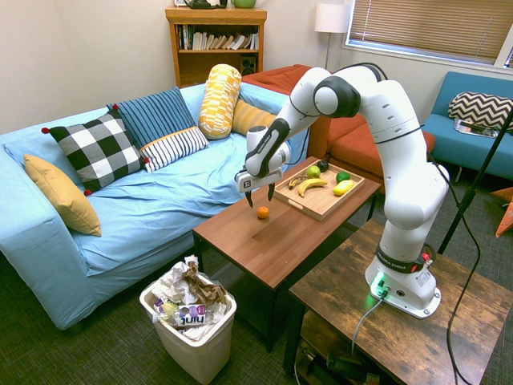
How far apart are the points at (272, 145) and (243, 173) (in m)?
0.275
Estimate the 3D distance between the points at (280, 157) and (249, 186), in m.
0.216
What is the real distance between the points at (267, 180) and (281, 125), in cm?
37.7
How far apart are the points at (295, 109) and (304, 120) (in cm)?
4.3
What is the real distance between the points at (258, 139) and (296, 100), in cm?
27.0
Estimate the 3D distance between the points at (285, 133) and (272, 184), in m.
0.400
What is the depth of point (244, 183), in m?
1.253
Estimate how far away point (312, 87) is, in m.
0.864
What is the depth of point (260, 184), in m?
1.290
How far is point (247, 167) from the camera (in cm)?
110.0
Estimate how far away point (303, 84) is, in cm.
88.0
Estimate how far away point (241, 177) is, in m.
1.236
